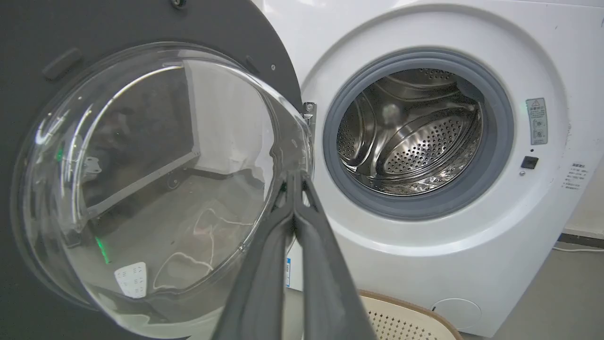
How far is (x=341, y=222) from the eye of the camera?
1.775 feet

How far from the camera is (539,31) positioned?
0.311m

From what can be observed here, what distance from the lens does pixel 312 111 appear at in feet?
1.502

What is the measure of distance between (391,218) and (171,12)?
50.9cm

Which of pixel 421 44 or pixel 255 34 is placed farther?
pixel 421 44

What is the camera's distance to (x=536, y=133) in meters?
0.373

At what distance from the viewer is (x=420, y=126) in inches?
28.53

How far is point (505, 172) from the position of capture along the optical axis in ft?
1.346

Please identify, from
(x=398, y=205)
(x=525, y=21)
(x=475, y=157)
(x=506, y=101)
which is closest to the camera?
(x=525, y=21)

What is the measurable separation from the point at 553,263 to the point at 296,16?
3.770ft

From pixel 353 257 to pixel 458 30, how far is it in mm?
489

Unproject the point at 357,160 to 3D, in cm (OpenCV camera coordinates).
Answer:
(20.9, -1.3, 83.9)

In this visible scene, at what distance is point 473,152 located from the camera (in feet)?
1.424

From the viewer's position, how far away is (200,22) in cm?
22.7

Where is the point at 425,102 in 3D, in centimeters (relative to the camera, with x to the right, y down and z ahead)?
(38.0, -18.8, 69.0)

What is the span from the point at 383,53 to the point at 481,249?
0.432 m

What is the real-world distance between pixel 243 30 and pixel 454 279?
2.047 ft

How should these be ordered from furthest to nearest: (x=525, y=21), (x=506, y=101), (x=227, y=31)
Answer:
(x=506, y=101)
(x=525, y=21)
(x=227, y=31)

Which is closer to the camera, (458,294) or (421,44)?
(421,44)

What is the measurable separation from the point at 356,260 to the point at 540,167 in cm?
40.0

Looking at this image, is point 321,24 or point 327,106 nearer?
point 321,24

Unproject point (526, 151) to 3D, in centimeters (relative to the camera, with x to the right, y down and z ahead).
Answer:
(39.7, -2.2, 38.7)

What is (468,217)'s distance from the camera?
1.499ft
